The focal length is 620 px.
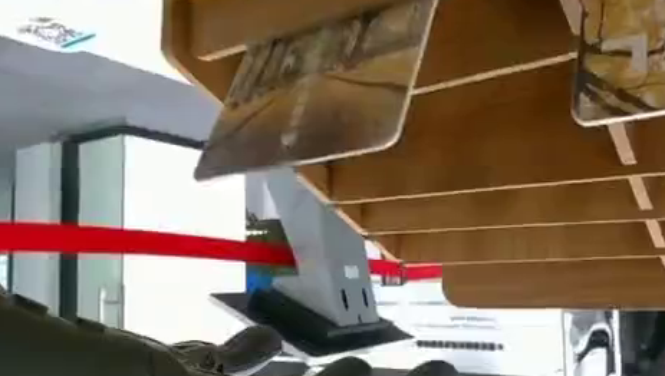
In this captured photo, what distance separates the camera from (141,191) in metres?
3.407

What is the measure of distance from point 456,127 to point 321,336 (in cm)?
115.1

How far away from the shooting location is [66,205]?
11.808ft

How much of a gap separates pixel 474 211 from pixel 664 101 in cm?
12.9

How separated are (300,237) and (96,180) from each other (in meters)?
2.397

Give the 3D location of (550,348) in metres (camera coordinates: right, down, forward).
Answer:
(2.564, 1.884, 7.133)

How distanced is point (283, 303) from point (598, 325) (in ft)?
3.355

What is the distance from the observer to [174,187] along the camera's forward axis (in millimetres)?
3606

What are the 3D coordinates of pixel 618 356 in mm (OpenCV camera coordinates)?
(874, 516, 1845)

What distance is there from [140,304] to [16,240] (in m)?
2.475

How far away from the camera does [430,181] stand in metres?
0.204

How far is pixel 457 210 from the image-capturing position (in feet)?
0.731

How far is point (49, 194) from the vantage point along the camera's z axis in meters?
3.688

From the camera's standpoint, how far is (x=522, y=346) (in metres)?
7.334

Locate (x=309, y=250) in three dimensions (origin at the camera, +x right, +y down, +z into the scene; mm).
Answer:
(-52, 144, 1422)

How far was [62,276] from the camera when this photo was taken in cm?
354.4

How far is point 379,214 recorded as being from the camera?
239mm

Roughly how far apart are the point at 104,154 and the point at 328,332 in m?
2.535
